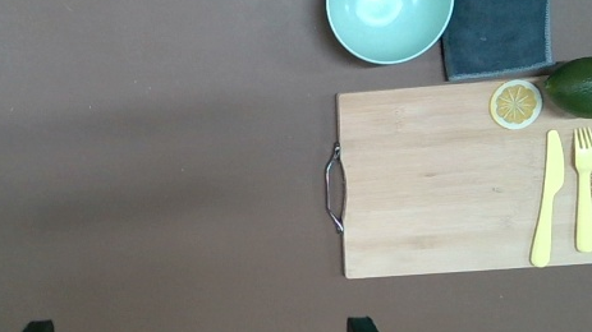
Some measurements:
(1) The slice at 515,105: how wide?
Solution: 0.058 metres.
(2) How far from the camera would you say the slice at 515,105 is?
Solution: 0.571 metres.
